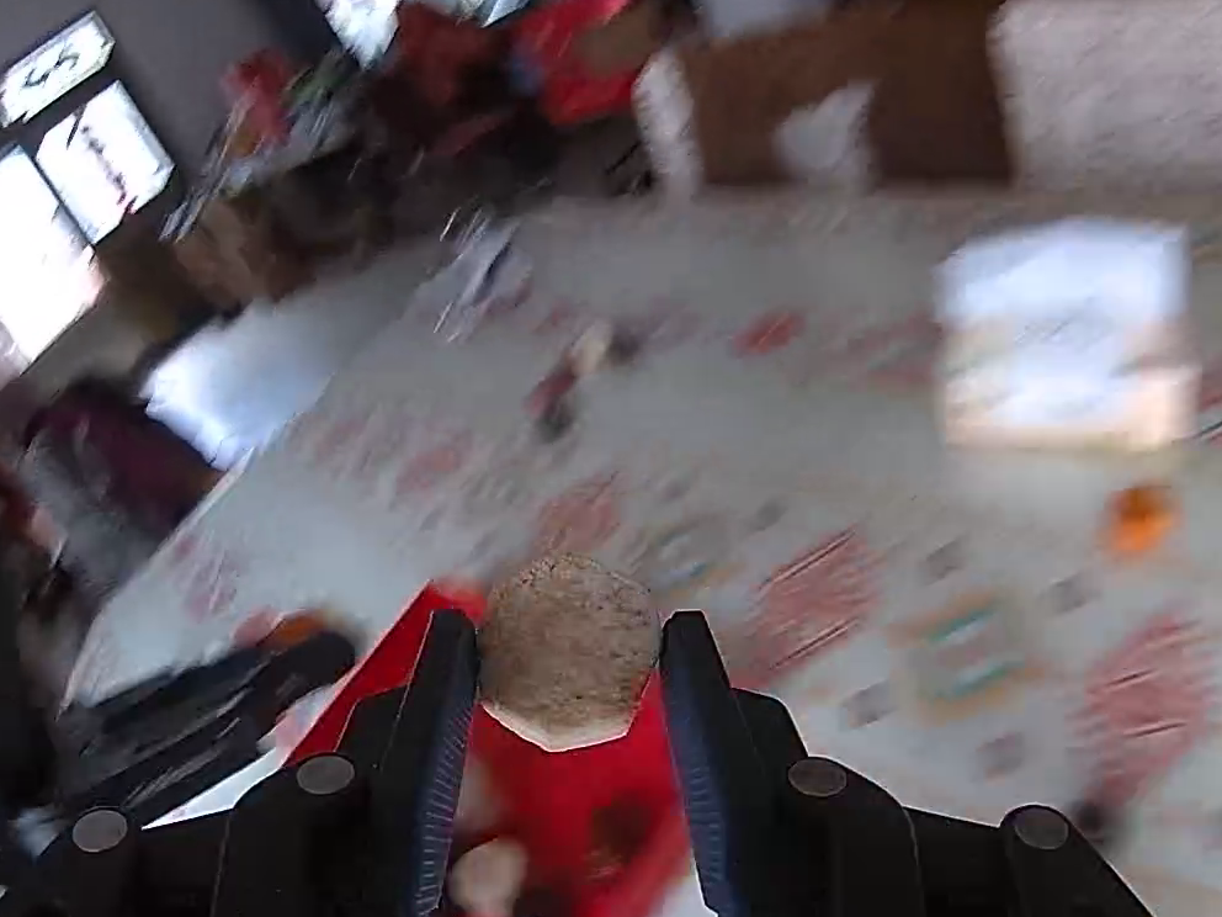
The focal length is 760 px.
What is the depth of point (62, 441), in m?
1.108
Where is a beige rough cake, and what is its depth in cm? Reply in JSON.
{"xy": [568, 637], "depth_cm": 11.4}
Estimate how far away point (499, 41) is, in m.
3.413
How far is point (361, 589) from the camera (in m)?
0.562
